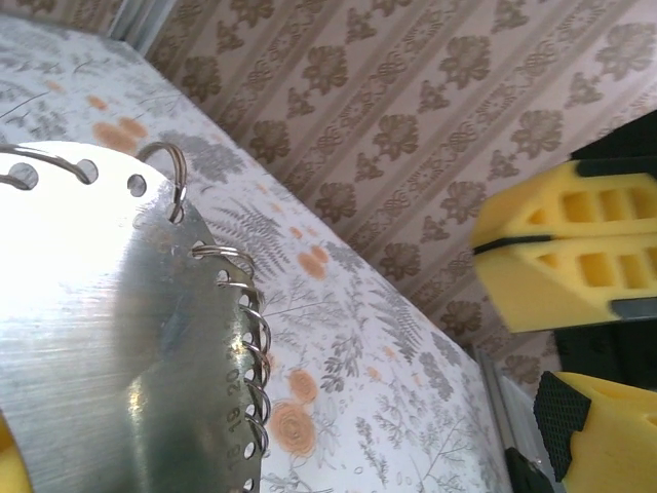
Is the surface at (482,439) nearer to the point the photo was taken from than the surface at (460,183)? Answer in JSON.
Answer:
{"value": true}
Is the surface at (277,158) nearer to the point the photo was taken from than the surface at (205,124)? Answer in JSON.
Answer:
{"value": false}
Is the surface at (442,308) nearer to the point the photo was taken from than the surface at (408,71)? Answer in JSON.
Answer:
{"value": false}
